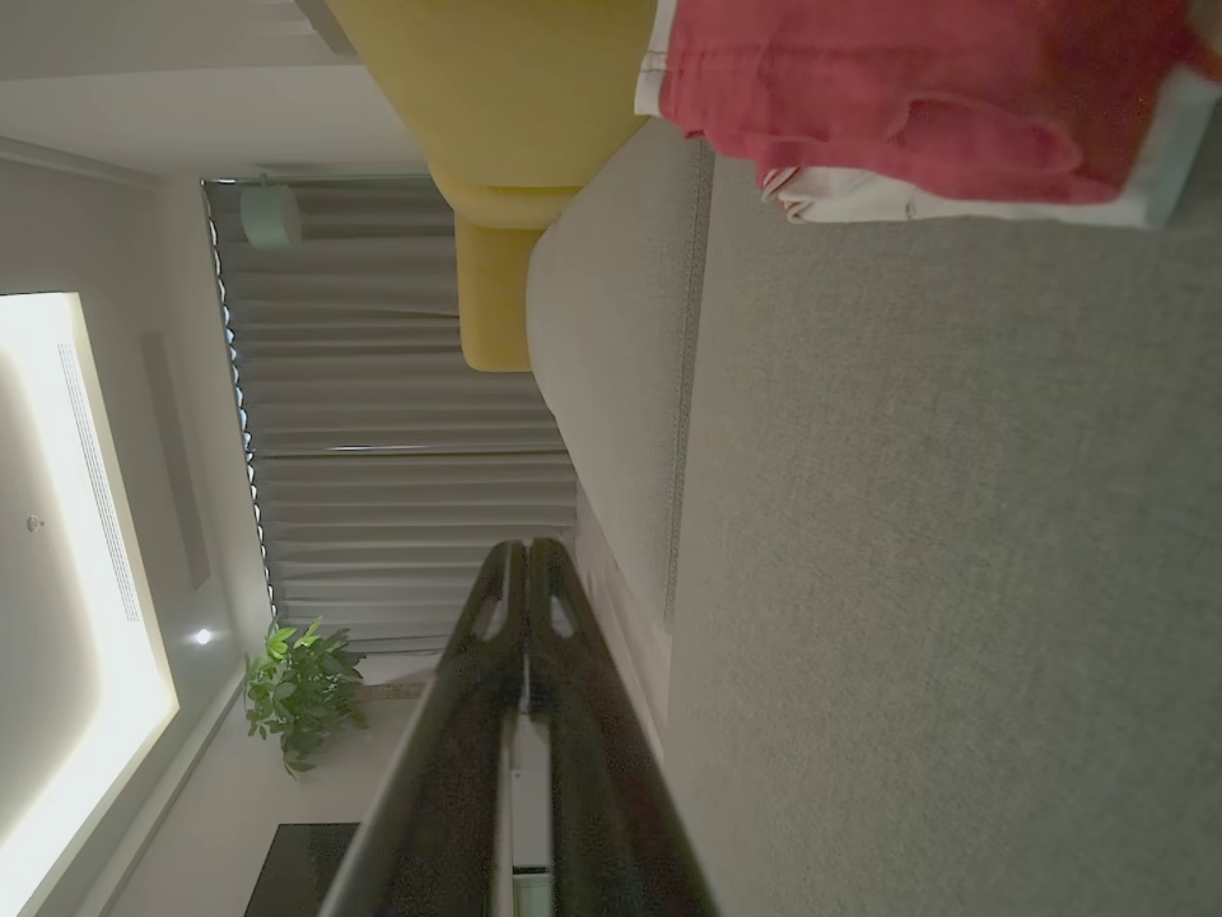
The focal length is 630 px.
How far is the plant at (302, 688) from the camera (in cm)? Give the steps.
Actual size ≈ 71.6 cm
Edges: (301, 636), (306, 770)
Size in the image = sqrt((306 - 301)^2 + (770 - 636)^2) = 134 px
Depth = focal length * actual size / size in the image = 630 * 71.6 / 134 = 336.6 cm
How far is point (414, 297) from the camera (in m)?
3.544
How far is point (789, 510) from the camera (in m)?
0.252
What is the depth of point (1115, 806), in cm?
12.3
